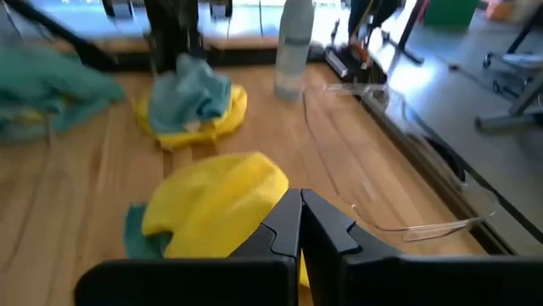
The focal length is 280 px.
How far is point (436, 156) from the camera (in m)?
0.49
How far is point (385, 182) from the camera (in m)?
0.45
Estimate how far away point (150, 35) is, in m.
0.56
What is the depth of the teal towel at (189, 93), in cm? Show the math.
Actual size ≈ 13.6 cm
Opposite edges: (151, 93), (230, 93)
Size in the image = 230 - 151 = 79 px
Distance = focal length · actual size / size in the image = 280 · 13.6 / 79 = 48.2 cm
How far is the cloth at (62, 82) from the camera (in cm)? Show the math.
Actual size ≈ 11.8 cm
Opposite edges: (62, 55), (62, 130)
Size in the image = 130 - 55 = 75 px
Distance = focal length · actual size / size in the image = 280 · 11.8 / 75 = 44.1 cm
